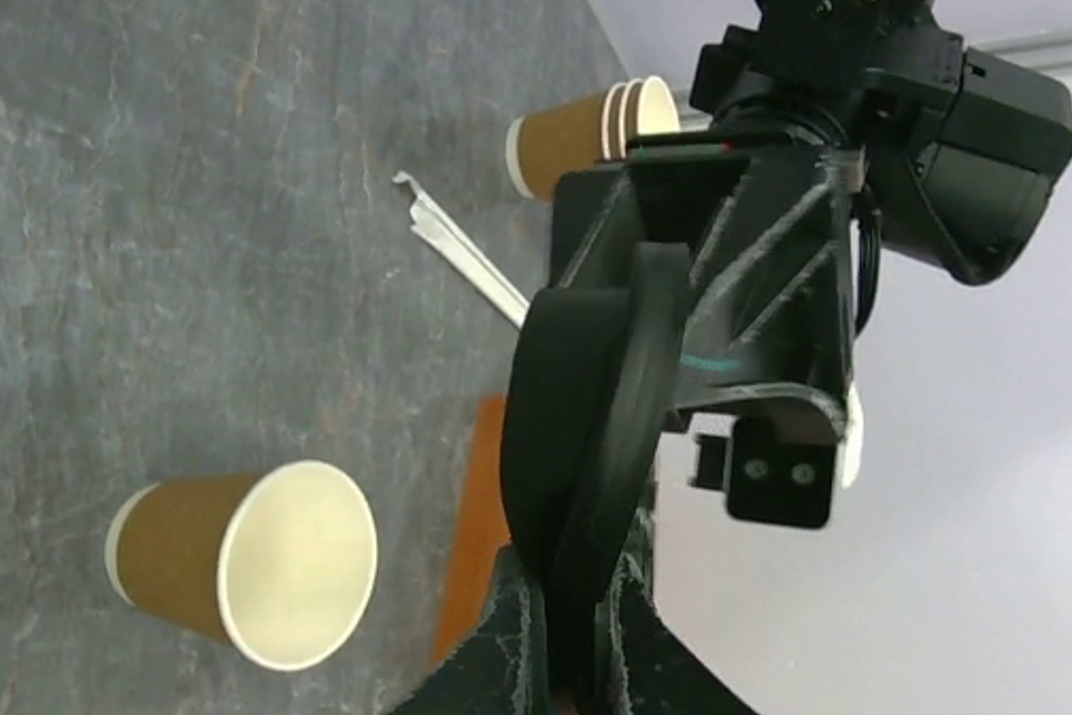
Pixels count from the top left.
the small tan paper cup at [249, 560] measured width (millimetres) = 73
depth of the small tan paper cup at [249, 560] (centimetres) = 34.5
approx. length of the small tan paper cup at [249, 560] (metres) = 0.111
